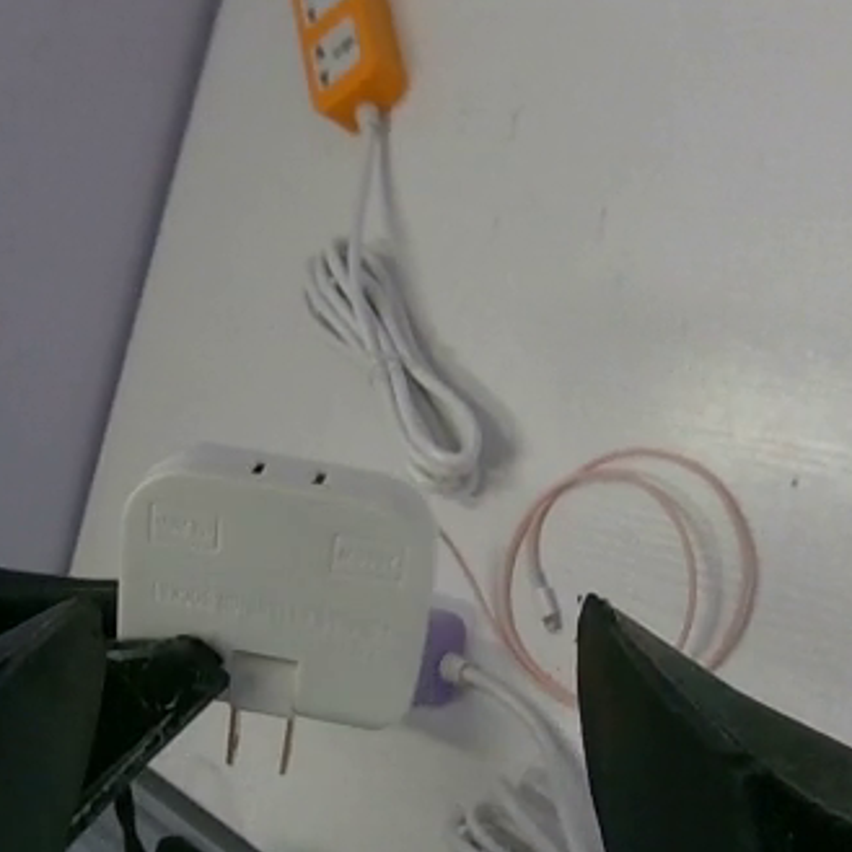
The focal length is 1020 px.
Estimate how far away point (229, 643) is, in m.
0.21
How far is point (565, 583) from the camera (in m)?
0.48
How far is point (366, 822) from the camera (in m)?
0.55
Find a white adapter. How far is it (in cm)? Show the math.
Pixel: (293, 563)
Edges: (120, 561), (429, 609)
Apparent span = √((429 - 120)² + (609 - 561)²) = 313 px
Actual span ≈ 6.4 cm
Depth = focal length · actual span / apparent span = 1020 · 6.4 / 313 = 20.9 cm
